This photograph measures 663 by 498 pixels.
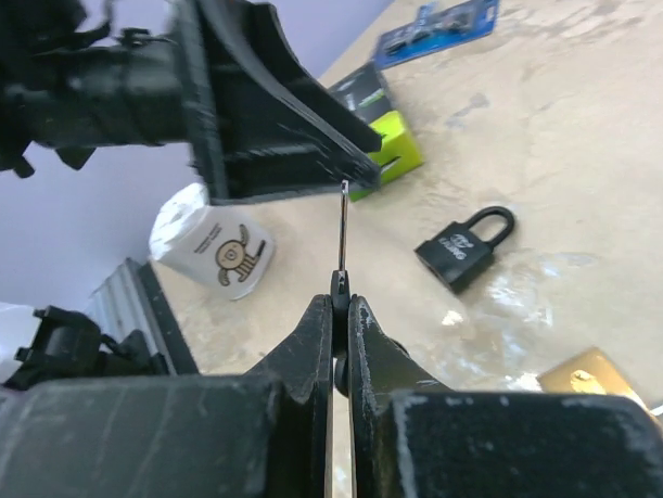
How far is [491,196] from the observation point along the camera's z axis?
0.410 m

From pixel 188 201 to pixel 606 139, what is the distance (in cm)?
43.3

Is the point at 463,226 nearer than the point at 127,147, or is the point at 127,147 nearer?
the point at 463,226

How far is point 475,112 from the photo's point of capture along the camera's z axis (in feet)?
1.596

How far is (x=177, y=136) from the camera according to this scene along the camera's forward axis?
24.3 cm

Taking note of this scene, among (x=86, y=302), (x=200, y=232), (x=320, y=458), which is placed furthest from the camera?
(x=86, y=302)

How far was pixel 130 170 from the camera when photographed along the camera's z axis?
0.696 m

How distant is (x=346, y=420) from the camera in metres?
0.364

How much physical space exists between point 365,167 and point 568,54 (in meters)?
0.385

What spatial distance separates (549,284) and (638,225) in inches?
3.14

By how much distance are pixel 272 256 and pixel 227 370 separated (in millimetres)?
148

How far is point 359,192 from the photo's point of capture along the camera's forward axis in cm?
50.7

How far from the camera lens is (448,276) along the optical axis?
355 mm

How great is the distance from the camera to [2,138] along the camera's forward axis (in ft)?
0.791

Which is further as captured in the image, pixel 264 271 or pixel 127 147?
pixel 127 147

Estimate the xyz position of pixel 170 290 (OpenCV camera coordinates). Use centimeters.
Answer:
(-23.6, 6.1, 63.4)

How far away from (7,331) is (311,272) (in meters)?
0.301

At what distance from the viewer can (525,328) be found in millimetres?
323

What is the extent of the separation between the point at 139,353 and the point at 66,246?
263 millimetres

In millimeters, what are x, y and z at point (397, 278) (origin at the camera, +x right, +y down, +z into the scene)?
(65, 29, 418)

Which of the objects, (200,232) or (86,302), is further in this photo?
(86,302)

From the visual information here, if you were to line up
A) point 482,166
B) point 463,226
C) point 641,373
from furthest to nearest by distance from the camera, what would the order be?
point 482,166 > point 463,226 > point 641,373

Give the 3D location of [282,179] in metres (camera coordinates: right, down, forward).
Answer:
(-0.024, -0.035, 0.216)
